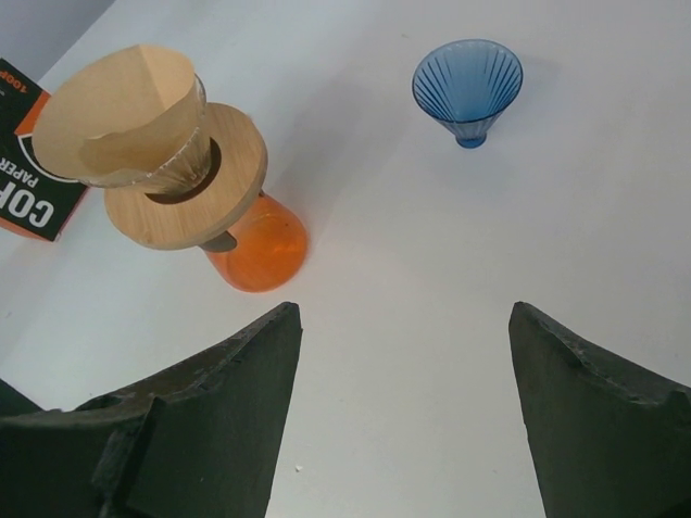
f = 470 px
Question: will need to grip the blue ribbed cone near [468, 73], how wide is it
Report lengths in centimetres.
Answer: Roughly 8.6 centimeters.

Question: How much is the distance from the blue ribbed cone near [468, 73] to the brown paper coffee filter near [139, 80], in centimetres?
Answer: Roughly 27.2 centimeters.

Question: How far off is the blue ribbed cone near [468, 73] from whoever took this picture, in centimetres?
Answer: Roughly 43.5 centimeters.

